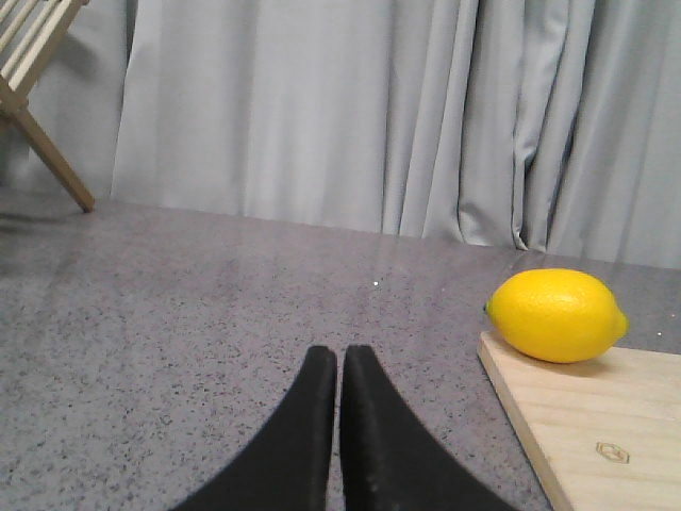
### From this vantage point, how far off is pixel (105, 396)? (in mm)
It's 310 millimeters away.

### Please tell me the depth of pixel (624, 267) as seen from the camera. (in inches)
Maybe 28.4 inches.

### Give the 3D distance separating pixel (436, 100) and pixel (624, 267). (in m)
I get 0.344 meters.

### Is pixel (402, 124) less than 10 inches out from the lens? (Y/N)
N

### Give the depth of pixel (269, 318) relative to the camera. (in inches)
It's about 17.1 inches away.

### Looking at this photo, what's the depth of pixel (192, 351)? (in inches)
Depth: 14.5 inches.

